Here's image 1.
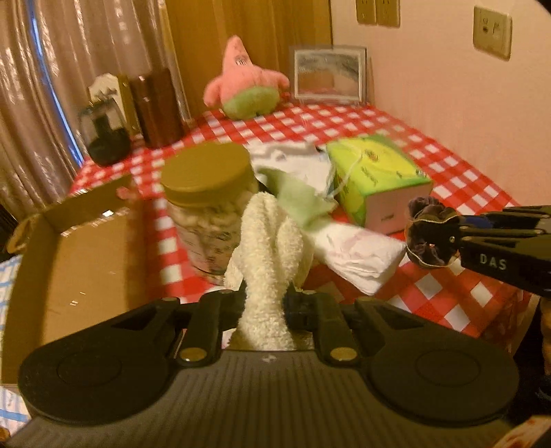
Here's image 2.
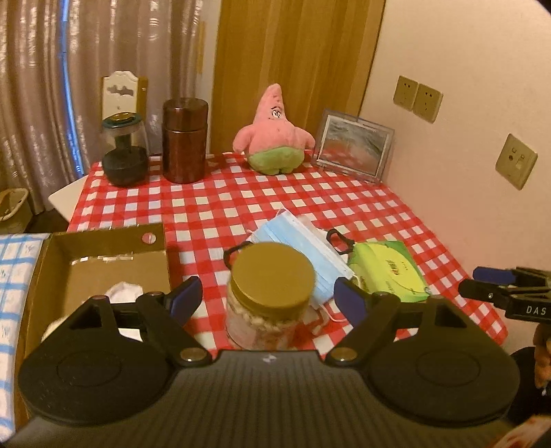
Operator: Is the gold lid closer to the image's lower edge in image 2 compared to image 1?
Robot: yes
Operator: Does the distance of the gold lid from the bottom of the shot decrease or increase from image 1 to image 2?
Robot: decrease
